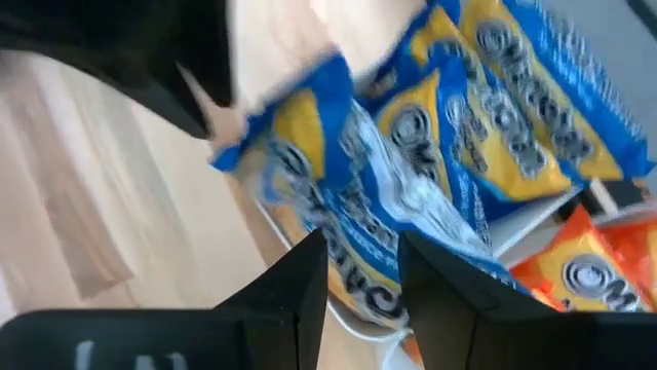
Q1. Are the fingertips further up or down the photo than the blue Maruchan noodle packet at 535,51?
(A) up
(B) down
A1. B

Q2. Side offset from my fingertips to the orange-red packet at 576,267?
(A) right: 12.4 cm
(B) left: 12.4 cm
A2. A

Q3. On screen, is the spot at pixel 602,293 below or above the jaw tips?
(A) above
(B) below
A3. B

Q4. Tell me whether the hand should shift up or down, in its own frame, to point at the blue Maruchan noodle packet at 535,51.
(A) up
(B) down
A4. A

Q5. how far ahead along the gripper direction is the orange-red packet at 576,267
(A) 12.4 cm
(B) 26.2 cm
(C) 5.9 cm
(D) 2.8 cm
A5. C

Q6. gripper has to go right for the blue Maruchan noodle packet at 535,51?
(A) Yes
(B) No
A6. A

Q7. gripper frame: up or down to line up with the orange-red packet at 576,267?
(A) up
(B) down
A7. B

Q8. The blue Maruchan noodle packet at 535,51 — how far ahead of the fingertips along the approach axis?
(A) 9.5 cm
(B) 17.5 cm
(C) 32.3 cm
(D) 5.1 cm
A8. A

